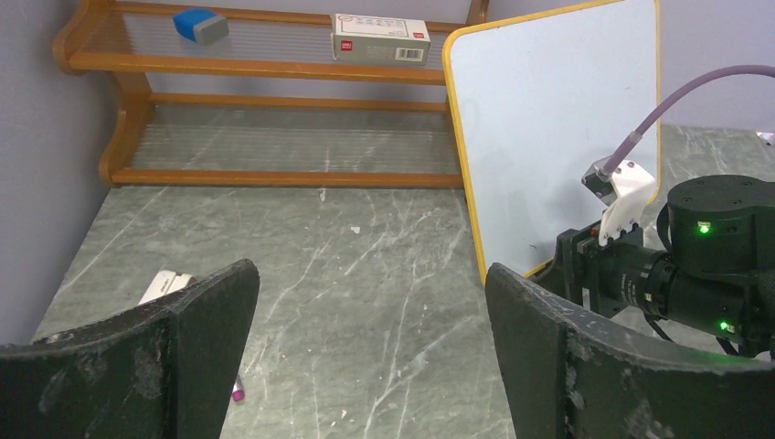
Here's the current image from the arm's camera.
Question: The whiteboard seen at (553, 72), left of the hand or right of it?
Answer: right

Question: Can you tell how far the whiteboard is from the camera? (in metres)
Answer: 0.423 meters

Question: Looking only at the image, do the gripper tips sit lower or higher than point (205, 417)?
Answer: higher

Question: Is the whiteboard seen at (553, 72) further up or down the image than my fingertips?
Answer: up

